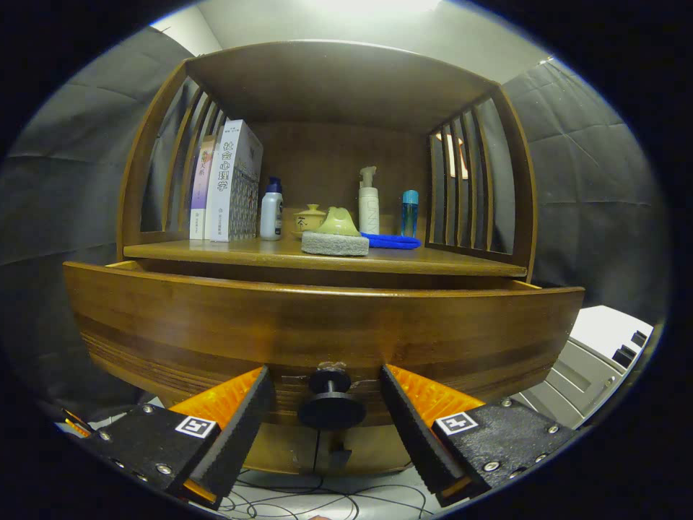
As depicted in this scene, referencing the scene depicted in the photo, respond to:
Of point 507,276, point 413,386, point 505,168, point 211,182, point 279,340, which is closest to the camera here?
point 413,386

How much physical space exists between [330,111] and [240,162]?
0.973 ft

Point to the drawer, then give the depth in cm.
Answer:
(323, 333), 13.8 cm

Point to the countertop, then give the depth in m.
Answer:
(201, 250), 0.223 m

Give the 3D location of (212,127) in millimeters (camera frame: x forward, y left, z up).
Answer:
(369, 275, 334)

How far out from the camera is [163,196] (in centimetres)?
28.7

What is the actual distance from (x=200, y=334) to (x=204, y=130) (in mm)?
457

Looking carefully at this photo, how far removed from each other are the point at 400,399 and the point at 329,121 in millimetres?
672

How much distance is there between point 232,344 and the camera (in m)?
0.134

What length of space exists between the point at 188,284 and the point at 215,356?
62mm

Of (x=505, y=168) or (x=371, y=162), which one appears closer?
(x=505, y=168)

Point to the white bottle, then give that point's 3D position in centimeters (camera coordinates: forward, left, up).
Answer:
(270,211), at (42.1, 14.1, 10.7)

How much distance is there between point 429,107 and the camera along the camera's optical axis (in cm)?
40.7

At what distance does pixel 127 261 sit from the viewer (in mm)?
196

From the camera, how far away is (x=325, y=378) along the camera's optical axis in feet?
0.436

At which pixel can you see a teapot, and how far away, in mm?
[310, 219], 446 mm

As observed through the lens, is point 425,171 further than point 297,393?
Yes

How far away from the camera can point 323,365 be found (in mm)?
142

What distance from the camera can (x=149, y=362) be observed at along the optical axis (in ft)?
0.421

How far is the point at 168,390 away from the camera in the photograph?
130mm

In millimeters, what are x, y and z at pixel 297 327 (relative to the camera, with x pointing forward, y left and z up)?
(136, 29, -47)
